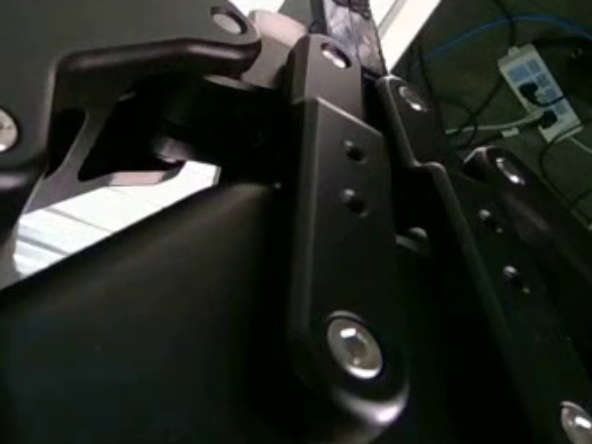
Tell me the distance between the camera and the spot at pixel (184, 27). [cm] Just the number. 10.7
What's the straight distance from the spot at pixel (184, 27) over to the spot at pixel (169, 329) (cm)? Just the number. 5.5
How far is the spot at pixel (313, 315) from the spot at pixel (534, 86) (cm)? Just the number. 141.0
Which lies at the greater depth: the spot at pixel (116, 208) or the spot at pixel (313, 315)? spot at pixel (116, 208)
Is the spot at pixel (239, 295) more remote from the camera than the spot at pixel (512, 87)? no
What's the length of the vector from the spot at pixel (239, 295) to the spot at pixel (116, 208) (cm)? Just the number. 40.8
